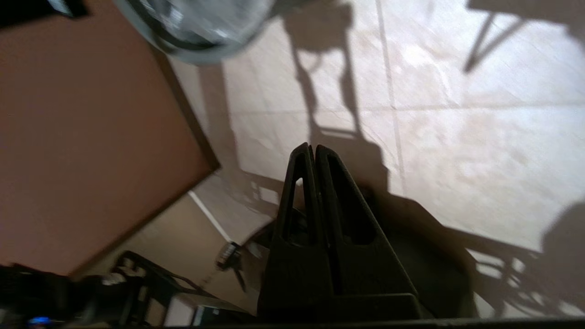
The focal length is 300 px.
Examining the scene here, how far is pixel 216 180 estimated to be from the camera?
1074 mm

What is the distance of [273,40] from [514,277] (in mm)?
669

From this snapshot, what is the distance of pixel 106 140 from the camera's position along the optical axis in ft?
2.40

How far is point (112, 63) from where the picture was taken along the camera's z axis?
0.72m

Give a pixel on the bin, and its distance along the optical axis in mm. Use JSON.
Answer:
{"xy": [196, 50], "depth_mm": 320}

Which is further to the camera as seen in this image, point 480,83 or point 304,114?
point 304,114

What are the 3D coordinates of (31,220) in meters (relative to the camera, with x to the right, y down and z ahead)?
(-0.563, 0.118, 0.633)

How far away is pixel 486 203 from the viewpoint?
524 millimetres

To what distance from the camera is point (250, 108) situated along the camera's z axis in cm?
74.5

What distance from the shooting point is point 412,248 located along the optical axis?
645mm

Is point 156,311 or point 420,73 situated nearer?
point 420,73

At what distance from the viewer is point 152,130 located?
81.7 cm

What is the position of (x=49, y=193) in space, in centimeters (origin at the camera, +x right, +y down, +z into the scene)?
(-54.1, 6.1, 65.1)

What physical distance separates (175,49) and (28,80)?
1.613 ft

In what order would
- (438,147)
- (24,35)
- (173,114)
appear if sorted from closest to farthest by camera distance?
(438,147)
(24,35)
(173,114)

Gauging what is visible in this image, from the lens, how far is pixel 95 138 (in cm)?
71.2

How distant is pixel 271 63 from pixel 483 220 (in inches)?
20.48

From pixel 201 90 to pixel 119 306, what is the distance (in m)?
0.55
